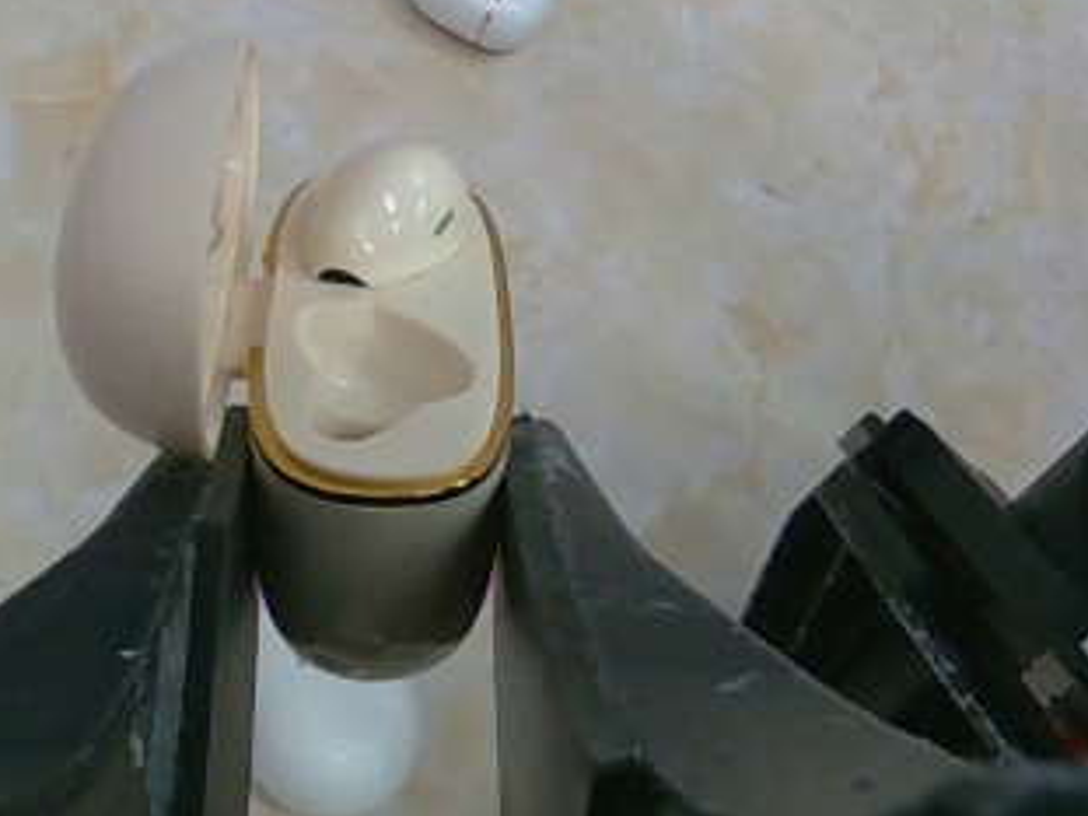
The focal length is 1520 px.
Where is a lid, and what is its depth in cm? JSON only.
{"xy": [155, 229], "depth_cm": 11.8}
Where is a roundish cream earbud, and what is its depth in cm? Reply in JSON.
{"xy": [393, 218], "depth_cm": 13.4}
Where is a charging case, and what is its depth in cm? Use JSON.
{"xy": [372, 365], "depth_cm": 12.4}
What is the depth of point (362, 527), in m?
0.121
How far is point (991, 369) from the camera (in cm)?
47.1
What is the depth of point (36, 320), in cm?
37.3
